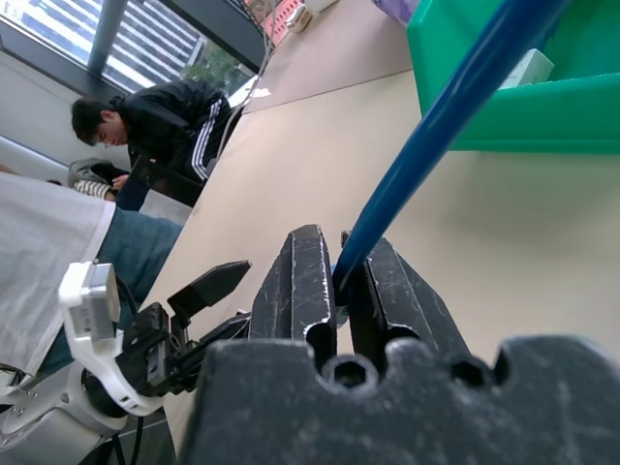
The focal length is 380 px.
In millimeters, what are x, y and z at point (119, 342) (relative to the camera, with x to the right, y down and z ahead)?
(-127, 76, 261)

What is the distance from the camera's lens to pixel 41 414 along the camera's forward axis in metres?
0.266

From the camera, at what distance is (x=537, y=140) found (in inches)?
7.29

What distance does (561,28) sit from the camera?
222 millimetres

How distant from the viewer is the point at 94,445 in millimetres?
275

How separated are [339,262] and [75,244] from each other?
88.8 centimetres

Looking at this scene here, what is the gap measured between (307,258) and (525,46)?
5.1cm

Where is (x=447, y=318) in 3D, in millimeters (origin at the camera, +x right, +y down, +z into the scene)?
(25, 15, 67)

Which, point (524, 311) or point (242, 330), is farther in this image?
point (242, 330)

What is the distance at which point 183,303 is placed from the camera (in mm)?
312

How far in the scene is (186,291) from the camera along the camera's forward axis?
0.311 meters

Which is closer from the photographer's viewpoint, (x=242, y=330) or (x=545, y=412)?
(x=545, y=412)

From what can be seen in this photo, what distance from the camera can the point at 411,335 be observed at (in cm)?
6.3

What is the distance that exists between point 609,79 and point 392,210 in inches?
5.32

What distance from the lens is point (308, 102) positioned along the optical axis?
491 millimetres

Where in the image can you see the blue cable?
(437, 127)

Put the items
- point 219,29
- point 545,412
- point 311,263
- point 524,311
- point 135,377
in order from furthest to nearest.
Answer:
point 219,29, point 135,377, point 524,311, point 311,263, point 545,412

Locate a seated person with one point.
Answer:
(164, 127)

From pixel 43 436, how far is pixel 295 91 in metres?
0.471
